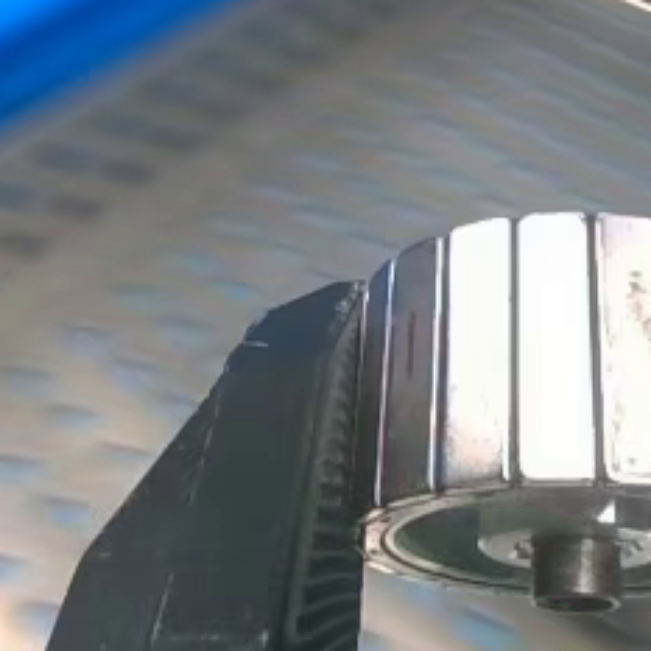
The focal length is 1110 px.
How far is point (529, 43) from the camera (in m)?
0.335
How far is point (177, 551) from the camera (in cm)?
6.3
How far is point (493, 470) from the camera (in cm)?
7.4
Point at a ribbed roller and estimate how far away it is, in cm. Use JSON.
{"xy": [582, 428], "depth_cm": 7.5}
